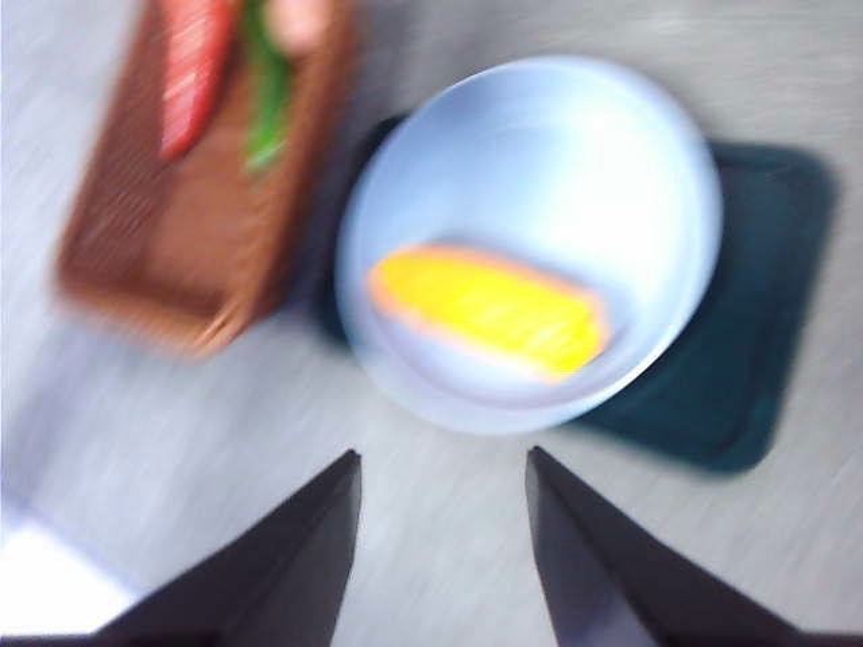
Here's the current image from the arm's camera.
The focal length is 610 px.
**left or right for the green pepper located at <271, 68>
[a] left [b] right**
a

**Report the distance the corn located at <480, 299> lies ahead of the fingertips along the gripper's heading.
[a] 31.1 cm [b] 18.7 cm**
b

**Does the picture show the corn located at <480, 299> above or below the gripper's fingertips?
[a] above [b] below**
a

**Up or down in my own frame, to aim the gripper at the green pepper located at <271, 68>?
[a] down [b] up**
b

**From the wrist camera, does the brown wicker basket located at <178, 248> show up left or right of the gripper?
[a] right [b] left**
b

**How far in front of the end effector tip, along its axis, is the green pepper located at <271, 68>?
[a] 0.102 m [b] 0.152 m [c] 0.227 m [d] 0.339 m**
d

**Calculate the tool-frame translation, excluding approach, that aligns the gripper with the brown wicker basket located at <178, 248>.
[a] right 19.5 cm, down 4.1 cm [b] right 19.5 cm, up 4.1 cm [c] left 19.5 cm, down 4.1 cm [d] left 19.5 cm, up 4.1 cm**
c

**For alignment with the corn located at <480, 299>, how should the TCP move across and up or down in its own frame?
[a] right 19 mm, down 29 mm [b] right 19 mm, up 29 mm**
a

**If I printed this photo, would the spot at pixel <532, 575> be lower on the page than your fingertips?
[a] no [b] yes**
b

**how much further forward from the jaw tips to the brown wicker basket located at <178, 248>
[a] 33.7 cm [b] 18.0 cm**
a

